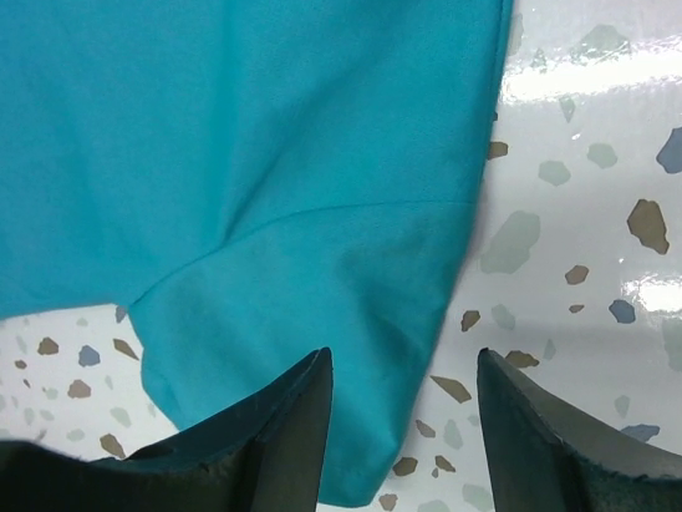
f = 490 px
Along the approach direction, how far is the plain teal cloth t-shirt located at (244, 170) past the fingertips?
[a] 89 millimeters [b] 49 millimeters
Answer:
[a]
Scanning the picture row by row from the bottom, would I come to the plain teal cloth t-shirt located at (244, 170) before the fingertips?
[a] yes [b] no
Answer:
[b]
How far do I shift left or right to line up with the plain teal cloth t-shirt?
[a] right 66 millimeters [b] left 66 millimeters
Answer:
[b]
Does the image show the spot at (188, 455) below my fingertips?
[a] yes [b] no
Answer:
[a]
